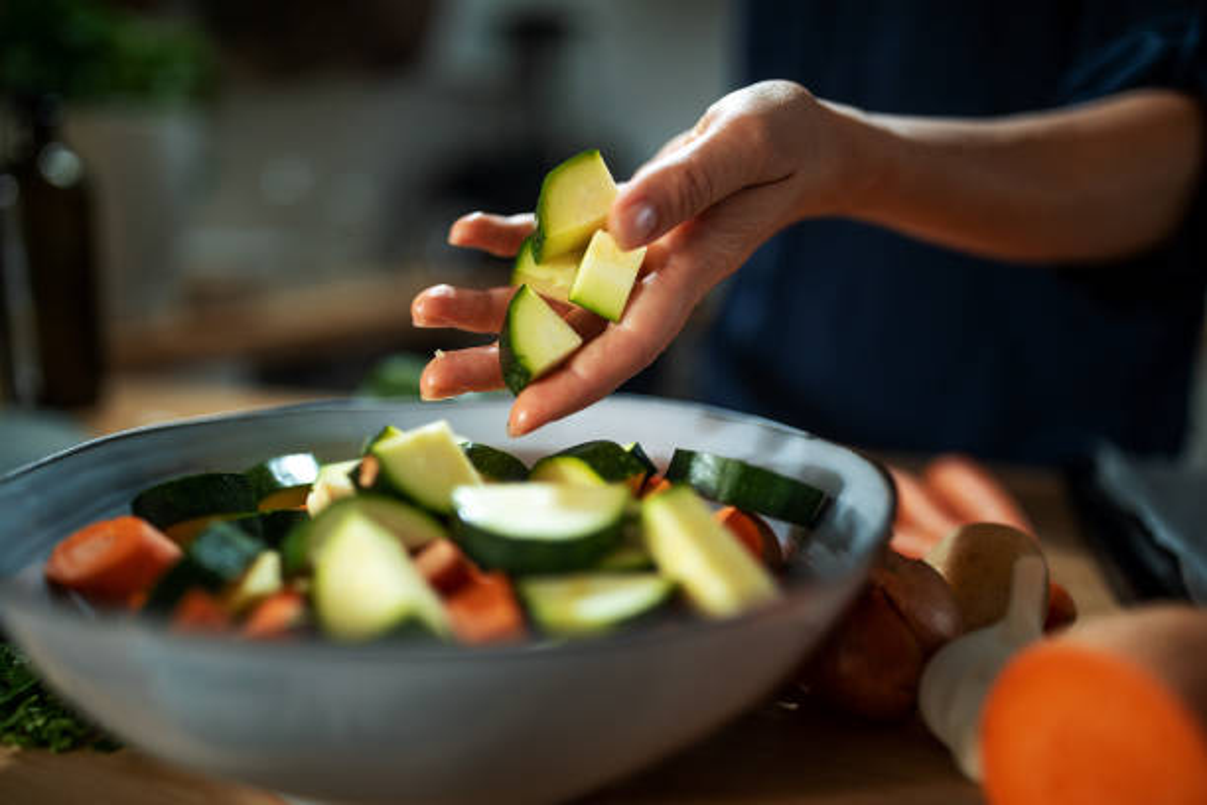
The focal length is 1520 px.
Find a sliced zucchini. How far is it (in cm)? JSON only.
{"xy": [539, 525], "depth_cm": 41.7}
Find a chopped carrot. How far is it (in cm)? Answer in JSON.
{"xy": [111, 559], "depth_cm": 43.0}
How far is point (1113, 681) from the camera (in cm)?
38.3
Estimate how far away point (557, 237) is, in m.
0.50
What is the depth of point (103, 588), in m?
0.43
